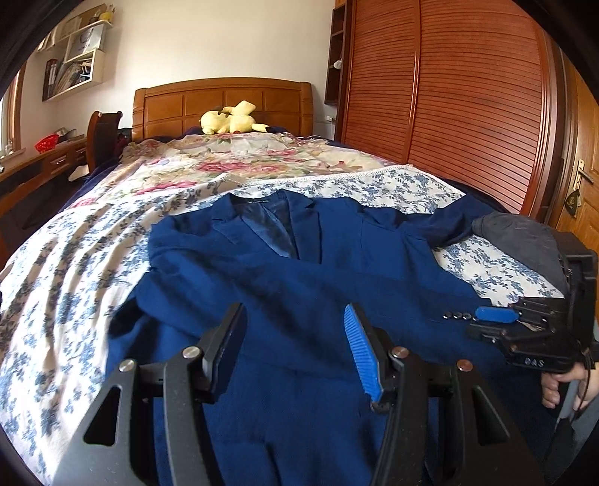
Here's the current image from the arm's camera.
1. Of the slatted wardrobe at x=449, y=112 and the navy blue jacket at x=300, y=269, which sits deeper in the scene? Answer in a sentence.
Seen from the camera, of the slatted wardrobe at x=449, y=112 and the navy blue jacket at x=300, y=269 the further one is the slatted wardrobe.
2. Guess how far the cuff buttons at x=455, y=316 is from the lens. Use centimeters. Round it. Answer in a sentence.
The cuff buttons at x=455, y=316 are at a depth of 22 centimeters.
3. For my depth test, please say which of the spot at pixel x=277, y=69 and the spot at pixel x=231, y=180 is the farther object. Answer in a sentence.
For the spot at pixel x=277, y=69 versus the spot at pixel x=231, y=180, the deeper object is the spot at pixel x=277, y=69.
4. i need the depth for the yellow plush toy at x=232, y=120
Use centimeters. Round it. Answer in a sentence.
Measured from the camera, the yellow plush toy at x=232, y=120 is 136 centimeters away.
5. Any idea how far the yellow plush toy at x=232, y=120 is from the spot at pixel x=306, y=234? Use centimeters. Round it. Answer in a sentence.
From the yellow plush toy at x=232, y=120 to the spot at pixel x=306, y=234 it is 138 centimeters.
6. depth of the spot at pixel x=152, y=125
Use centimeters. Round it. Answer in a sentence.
The photo places the spot at pixel x=152, y=125 at a depth of 127 centimeters.
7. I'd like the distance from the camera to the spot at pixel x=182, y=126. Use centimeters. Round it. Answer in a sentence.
The distance from the camera to the spot at pixel x=182, y=126 is 136 centimeters.
